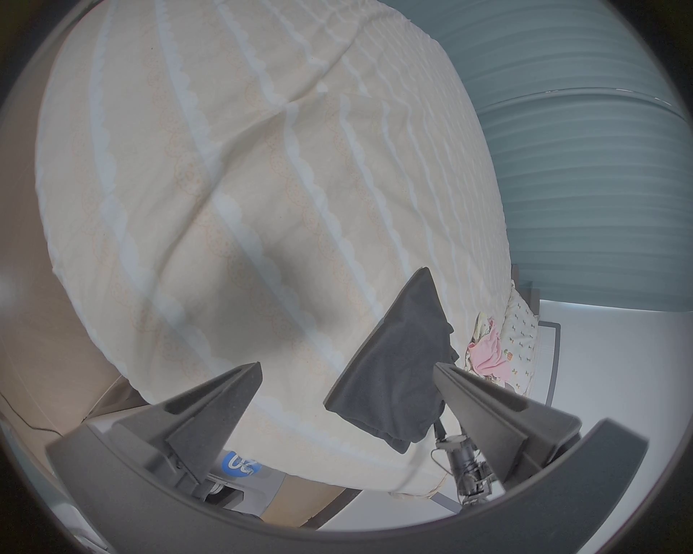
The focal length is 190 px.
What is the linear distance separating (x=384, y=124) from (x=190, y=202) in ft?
0.83

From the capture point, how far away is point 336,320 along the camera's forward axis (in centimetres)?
18.5

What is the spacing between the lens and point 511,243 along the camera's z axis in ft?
4.09

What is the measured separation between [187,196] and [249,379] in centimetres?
12.2

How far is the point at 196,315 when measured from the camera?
0.352ft

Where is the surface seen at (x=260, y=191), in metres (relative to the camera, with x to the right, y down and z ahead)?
(-0.066, -0.066, 0.130)

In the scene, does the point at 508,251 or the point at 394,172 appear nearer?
the point at 394,172

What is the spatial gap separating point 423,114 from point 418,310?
381 mm

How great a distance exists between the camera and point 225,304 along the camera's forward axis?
12.1cm

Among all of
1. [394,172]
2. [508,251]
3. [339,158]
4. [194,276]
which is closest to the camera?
[194,276]

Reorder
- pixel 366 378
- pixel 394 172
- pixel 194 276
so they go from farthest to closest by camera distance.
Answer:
pixel 394 172
pixel 366 378
pixel 194 276

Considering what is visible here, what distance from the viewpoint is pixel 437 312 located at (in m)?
0.28

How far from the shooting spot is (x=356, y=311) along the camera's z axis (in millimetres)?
199

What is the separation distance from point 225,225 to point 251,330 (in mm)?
80

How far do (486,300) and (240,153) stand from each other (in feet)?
2.55

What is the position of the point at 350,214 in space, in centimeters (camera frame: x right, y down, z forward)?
(0.5, -6.6, 18.8)

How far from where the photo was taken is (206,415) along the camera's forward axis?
47mm

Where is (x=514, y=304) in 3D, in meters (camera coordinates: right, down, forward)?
(1.177, 0.188, 1.028)

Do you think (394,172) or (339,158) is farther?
(394,172)

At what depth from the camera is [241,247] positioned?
126mm

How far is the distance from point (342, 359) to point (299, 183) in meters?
0.18

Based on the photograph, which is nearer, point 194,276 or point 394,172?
point 194,276

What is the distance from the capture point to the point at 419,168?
0.27 meters
